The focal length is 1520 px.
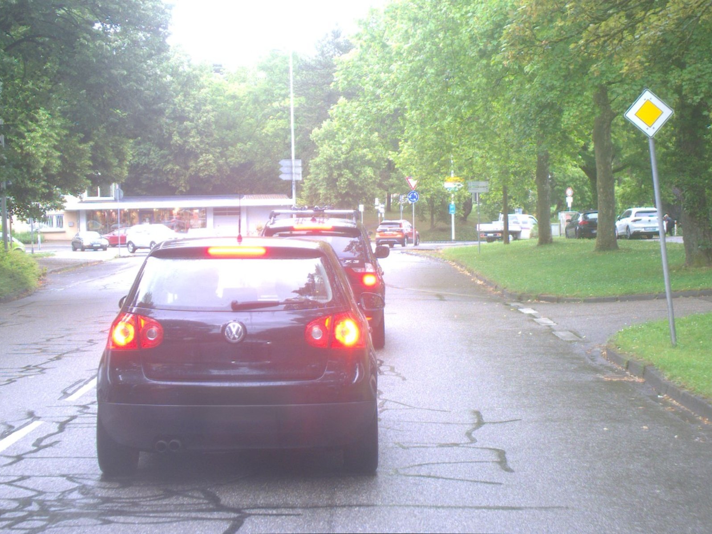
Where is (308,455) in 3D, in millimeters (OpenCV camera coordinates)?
(-280, 1090, 8909)

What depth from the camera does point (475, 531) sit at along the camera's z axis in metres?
8.01

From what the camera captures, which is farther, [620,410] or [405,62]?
[405,62]

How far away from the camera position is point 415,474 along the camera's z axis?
32.3 ft

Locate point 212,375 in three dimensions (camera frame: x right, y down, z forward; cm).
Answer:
(-82, 62, 878)

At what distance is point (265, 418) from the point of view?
28.7 ft

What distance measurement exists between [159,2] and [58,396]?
988 inches

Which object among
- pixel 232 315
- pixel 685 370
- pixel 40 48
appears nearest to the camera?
pixel 232 315

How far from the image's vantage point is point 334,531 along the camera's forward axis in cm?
796

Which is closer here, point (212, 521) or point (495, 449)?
point (212, 521)

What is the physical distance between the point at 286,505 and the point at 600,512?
5.87 feet

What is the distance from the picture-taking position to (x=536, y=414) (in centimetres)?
1309

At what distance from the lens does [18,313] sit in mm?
28624

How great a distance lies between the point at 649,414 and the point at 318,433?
16.6ft

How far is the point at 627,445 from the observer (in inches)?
438

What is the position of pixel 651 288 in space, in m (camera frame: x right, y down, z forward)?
(5.68, 0.41, 29.25)

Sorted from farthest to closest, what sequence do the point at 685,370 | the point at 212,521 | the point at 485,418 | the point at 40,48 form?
the point at 40,48
the point at 685,370
the point at 485,418
the point at 212,521

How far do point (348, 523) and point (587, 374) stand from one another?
8.55 meters

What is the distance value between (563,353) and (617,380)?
274 cm

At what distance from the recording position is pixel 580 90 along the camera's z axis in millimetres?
28990

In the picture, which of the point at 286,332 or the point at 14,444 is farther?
the point at 14,444

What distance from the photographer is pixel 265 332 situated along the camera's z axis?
8.79m

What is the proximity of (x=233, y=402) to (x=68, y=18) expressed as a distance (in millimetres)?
28315
